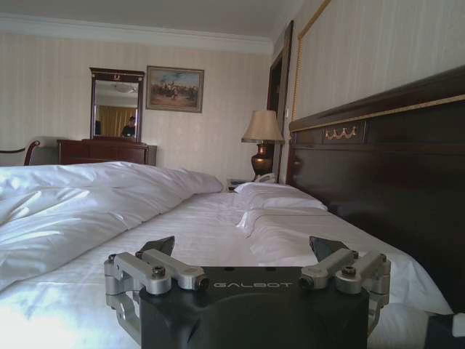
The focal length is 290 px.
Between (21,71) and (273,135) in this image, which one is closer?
(273,135)

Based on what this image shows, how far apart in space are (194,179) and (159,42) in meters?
3.05

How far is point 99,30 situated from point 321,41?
10.882 feet

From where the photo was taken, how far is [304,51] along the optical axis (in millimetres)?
2397

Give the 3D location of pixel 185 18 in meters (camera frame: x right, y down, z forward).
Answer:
(-0.548, -2.002, 3.566)

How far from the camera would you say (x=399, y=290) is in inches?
26.99

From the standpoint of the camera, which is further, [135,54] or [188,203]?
[135,54]

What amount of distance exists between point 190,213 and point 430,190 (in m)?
1.09

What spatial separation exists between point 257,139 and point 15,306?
2371 millimetres

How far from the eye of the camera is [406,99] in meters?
0.95

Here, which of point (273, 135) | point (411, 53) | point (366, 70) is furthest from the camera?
point (273, 135)

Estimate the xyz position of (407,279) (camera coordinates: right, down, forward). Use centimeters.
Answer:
(44.4, 25.7, 70.3)

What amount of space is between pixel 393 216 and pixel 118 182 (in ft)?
3.40

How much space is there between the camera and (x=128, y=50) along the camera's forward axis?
398.6 centimetres

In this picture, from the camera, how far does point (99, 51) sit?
3.97 metres

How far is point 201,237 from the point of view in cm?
116.1

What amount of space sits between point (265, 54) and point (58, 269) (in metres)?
3.98

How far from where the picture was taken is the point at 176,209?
161.1 centimetres

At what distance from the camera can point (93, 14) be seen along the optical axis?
11.990 ft

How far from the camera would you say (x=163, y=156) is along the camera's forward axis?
4.17 m

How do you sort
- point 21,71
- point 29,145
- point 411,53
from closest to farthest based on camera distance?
point 411,53 < point 29,145 < point 21,71

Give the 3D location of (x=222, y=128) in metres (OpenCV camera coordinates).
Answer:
(-0.093, -0.692, 4.156)

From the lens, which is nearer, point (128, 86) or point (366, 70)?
point (366, 70)
